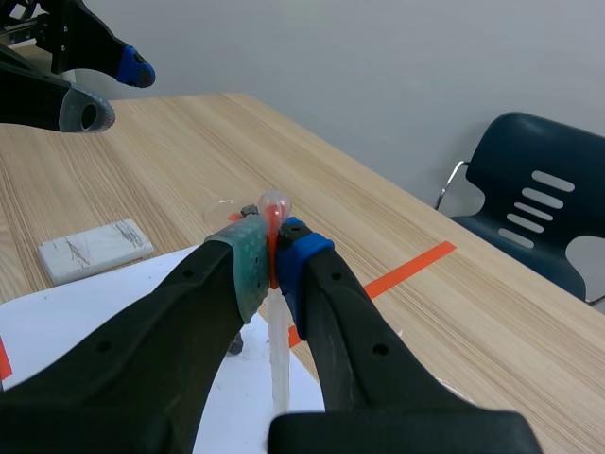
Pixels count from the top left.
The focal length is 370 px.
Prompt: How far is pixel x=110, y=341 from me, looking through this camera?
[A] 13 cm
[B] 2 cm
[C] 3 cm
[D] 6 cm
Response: [D]

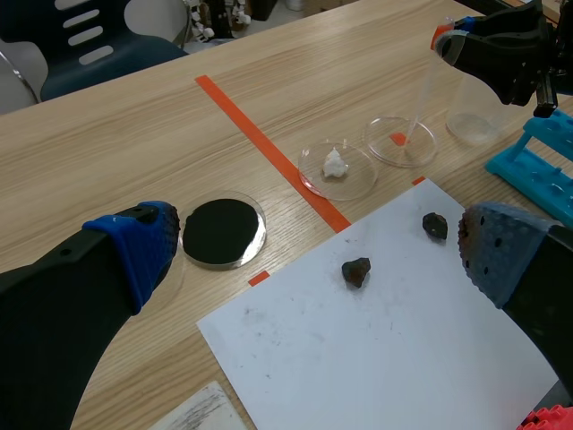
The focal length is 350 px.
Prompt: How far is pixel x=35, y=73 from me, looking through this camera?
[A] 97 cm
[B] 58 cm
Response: [A]

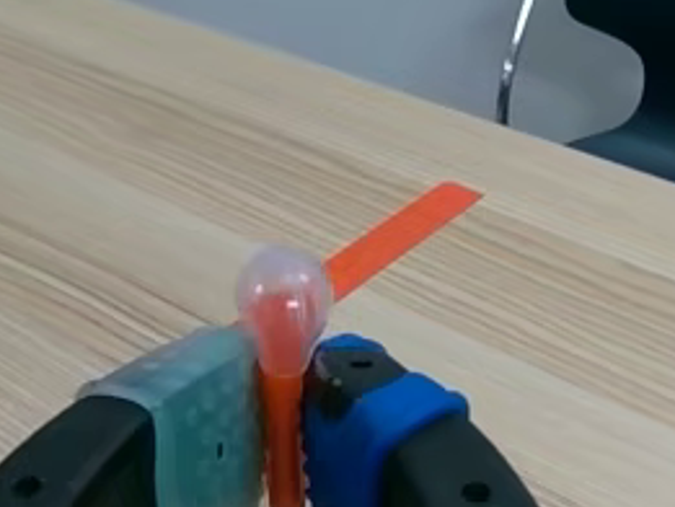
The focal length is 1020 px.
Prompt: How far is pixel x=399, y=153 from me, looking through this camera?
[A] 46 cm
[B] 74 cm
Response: [A]

